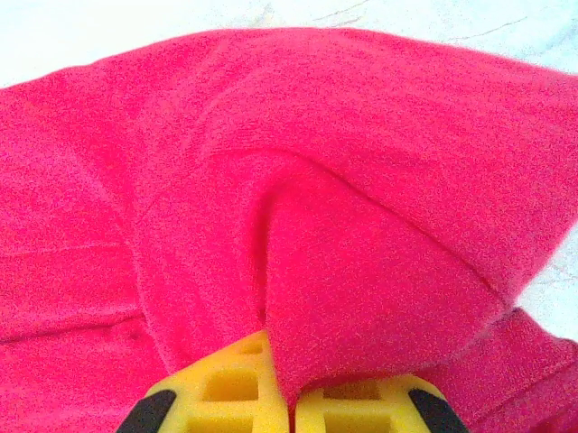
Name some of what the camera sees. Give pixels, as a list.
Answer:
- shirt [361, 180]

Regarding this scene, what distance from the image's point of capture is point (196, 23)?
19.2 centimetres

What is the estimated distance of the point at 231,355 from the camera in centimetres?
7.7

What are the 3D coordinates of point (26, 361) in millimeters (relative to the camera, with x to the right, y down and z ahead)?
(-162, 90, 221)

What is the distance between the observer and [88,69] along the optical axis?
7.65 inches

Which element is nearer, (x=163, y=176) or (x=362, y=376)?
(x=362, y=376)

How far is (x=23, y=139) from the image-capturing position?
20.8cm

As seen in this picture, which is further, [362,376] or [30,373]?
[30,373]

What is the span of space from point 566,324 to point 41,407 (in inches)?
12.04

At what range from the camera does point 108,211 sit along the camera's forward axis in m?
0.20

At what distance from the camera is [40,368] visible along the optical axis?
218mm

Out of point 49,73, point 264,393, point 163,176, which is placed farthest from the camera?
point 49,73

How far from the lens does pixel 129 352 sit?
0.21m

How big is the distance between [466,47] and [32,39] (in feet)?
0.80

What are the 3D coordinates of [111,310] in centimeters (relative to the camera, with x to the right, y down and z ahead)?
(-10.4, 5.6, 21.1)

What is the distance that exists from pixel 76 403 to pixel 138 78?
193 millimetres

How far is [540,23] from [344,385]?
19.1 centimetres

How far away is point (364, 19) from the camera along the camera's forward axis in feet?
0.58
